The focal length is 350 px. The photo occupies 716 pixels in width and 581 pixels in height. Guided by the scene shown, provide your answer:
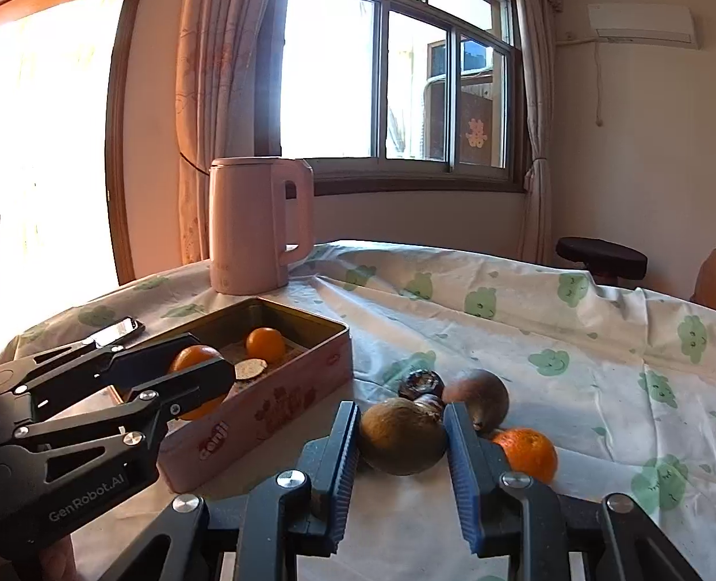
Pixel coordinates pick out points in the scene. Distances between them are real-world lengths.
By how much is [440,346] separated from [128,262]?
1117 mm

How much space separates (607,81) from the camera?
1679 millimetres

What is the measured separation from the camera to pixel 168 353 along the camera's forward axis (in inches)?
6.61

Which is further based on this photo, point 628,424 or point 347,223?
point 347,223

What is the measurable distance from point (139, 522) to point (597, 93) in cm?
287.2

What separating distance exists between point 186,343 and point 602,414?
0.314m

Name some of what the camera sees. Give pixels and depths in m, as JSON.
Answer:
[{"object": "box", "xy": [257, 413], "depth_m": 0.233}, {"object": "brown kiwi", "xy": [402, 437], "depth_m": 0.097}]

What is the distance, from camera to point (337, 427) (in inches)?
3.98

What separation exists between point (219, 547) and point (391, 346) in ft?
1.033

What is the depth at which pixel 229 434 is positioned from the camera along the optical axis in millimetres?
213

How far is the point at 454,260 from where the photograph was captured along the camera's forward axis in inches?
19.38

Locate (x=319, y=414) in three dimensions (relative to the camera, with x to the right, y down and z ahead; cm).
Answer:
(-3.3, 9.9, 27.1)

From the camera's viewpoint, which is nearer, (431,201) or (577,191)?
(431,201)

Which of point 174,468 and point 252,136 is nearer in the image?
point 174,468

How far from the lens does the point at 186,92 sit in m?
0.899

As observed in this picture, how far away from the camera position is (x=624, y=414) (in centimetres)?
22.3

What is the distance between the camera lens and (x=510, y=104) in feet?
6.491

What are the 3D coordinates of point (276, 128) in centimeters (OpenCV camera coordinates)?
(-31.8, -61.4, 121.7)
